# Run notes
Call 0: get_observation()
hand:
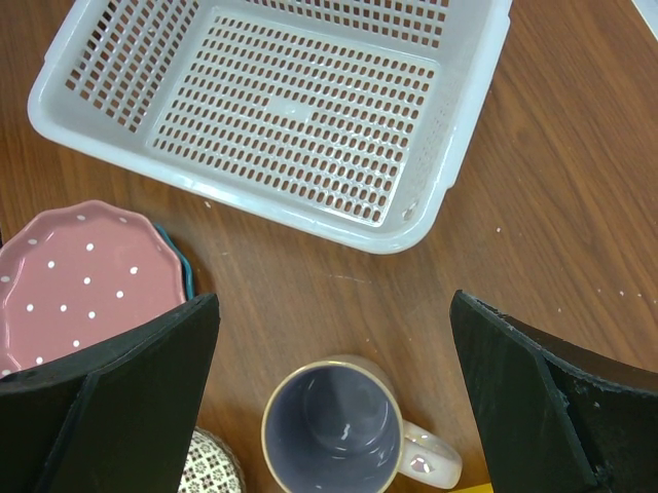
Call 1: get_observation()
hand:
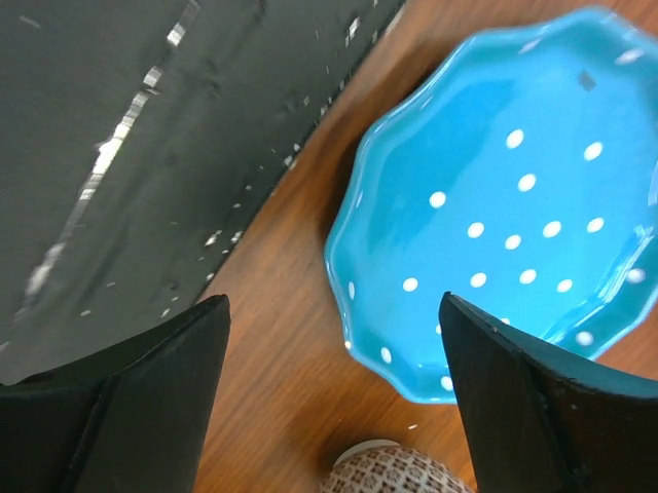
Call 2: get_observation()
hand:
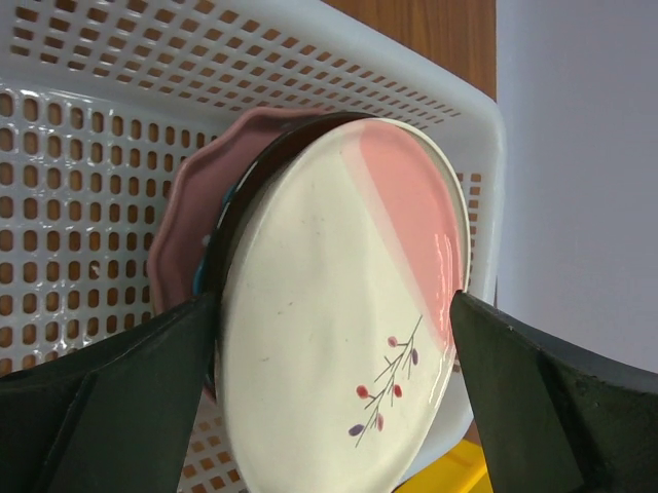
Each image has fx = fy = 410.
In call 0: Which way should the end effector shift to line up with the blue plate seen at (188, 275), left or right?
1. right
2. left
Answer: 2
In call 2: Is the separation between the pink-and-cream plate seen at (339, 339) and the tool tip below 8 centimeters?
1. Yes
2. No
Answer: 1
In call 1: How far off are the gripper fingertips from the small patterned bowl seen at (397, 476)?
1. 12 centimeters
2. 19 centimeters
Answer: 1
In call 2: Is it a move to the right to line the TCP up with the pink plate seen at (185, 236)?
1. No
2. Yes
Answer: 1
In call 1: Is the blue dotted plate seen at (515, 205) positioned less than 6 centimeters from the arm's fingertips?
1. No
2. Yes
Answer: 1
